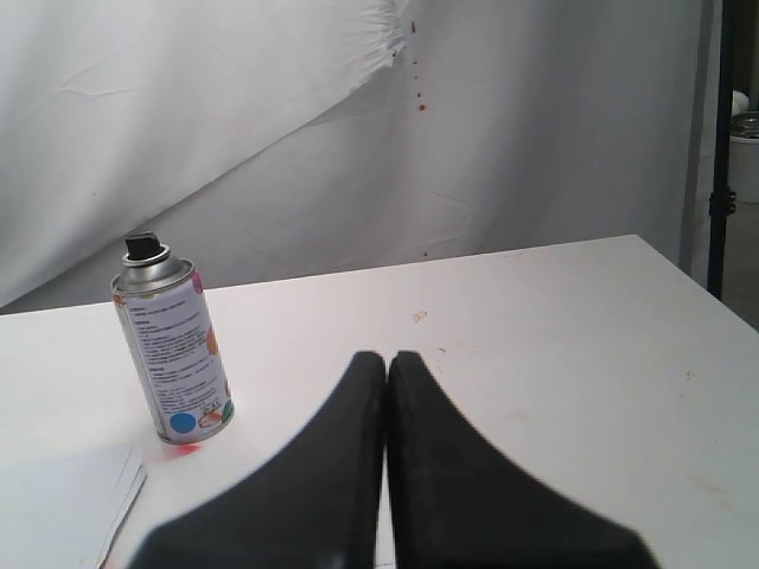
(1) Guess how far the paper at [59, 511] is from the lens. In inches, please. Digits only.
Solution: 15.7
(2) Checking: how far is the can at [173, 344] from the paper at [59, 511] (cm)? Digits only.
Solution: 13.1
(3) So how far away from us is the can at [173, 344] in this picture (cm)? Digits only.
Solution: 41.6
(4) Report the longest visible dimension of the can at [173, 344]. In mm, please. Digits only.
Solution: 163
